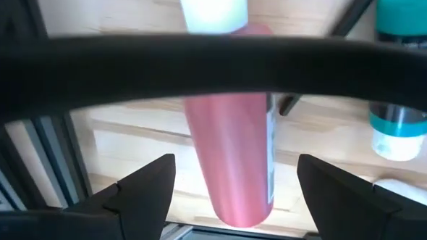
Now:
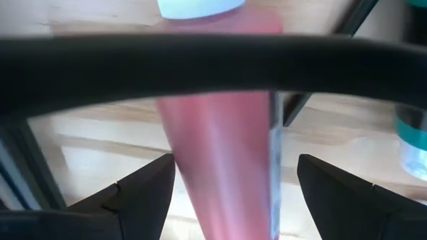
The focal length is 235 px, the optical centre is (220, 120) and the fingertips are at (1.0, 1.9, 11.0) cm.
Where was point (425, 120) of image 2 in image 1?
[389, 112]
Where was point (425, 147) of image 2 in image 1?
[389, 133]
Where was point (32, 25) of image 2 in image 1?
[82, 29]
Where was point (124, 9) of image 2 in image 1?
[160, 20]
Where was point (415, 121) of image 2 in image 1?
[382, 113]
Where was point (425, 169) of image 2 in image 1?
[388, 150]
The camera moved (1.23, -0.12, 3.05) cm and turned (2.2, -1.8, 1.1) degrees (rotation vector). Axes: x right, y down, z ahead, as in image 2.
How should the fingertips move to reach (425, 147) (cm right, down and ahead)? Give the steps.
Match in image 1: (389, 133)
Lens distortion: small
Corrected for the turn = (389, 133) rotated by (-2.2, 1.8, -1.1) degrees = (401, 139)
Parallax in x = 401 − 425 = -24 px
Pixels from centre = 401 − 220 = 181 px
Depth = (focal length × move right − pixels from centre × move ahead) / parallax = (235 × 1.23 − 181 × 3.05) / (-24) = (289.05 − 552.05) / (-24) = -263 / (-24) = 11.0 cm
Right of the camera = (x − centre x) × depth / focal length = (425 − 220) × 11.0 / 235 = 9.6 cm
Down from the camera = (y − centre y) × depth / focal length = (147 − 120) × 11.0 / 235 = 1.3 cm
Offset = (right, down, depth) − fingertips = (9.6, 1.3, 11.0) − (1.0, 1.9, 11.0) = (8.6, -0.6, 0.0) cm
Between the fingers? no
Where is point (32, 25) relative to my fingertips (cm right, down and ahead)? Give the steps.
Match in image 1: (82, 29)
Lens distortion: small
Corrected for the turn = (82, 29) rotated by (-2.2, 1.8, -1.1) degrees = (92, 43)
Parallax in x = 92 − 32 = 60 px
Pixels from centre = 92 − 220 = -128 px
Depth = (focal length × move right − pixels from centre × move ahead) / parallax = (235 × 1.23 − (-128) × 3.05) / 60 = (289.05 − (-390.4)) / 60 = 679.45 / 60 = 11.3 cm
Right of the camera ≈ -9.2 cm
Down from the camera ≈ -4.6 cm
Offset = (right, down, depth) − fingertips = (-9.2, -4.6, 11.3) − (1.0, 1.9, 11.0) = (-10.2, -6.5, 0.3) cm
Between the fingers? no
